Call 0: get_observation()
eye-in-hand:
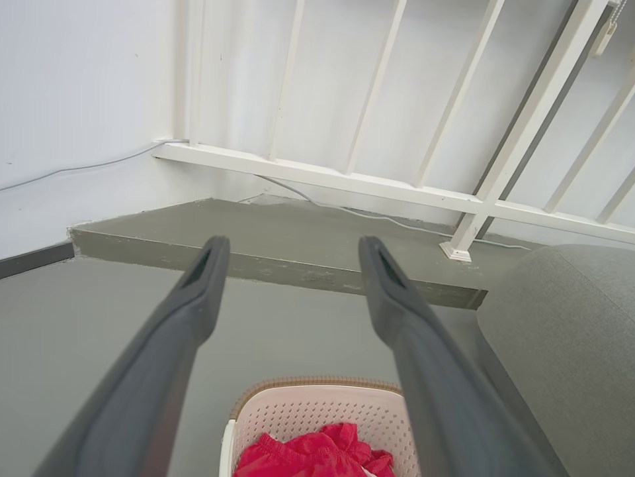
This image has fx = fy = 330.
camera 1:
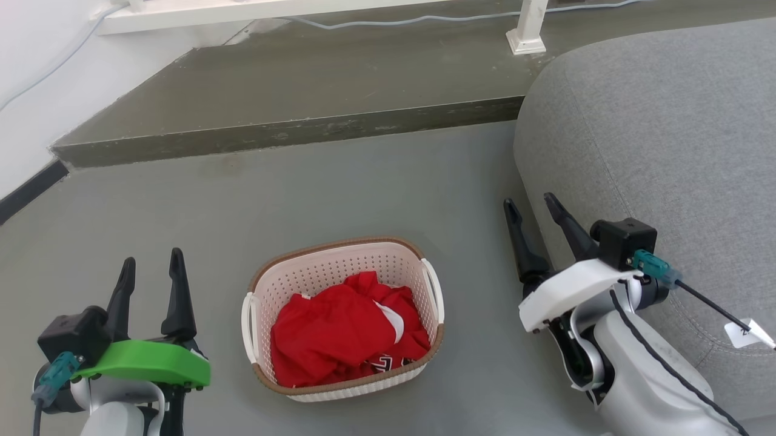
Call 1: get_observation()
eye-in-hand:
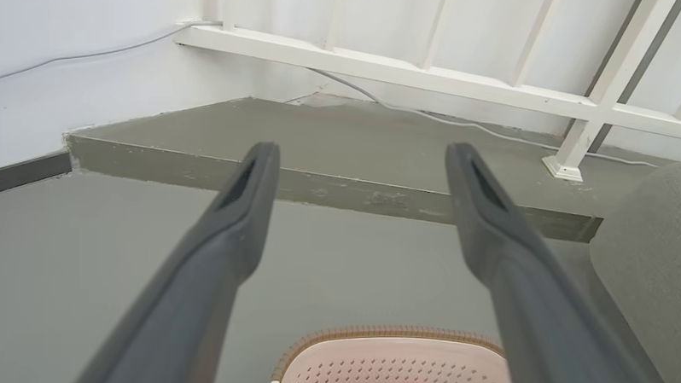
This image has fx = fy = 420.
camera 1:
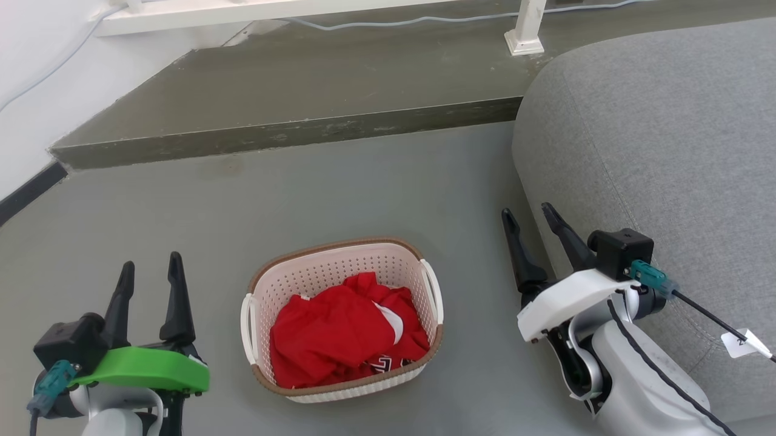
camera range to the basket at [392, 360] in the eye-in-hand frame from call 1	49.5 centimeters
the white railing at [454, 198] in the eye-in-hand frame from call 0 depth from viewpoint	84.8 centimeters
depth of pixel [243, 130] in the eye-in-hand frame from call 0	84.6 centimeters
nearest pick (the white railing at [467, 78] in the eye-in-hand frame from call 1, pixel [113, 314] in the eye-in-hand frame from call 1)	pixel [113, 314] in the eye-in-hand frame from call 1
